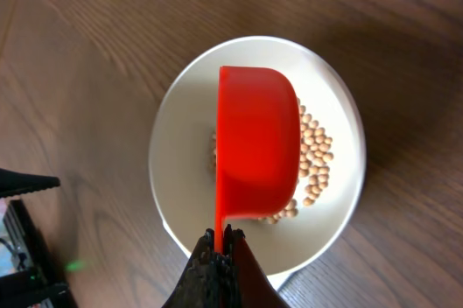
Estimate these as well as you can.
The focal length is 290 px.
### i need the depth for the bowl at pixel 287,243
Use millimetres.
210 mm

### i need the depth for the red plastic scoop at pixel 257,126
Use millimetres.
93 mm

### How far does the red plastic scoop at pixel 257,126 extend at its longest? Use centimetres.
5.4 cm

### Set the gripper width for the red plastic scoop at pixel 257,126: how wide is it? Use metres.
0.028 m

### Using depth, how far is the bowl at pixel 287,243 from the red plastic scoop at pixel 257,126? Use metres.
0.145 m

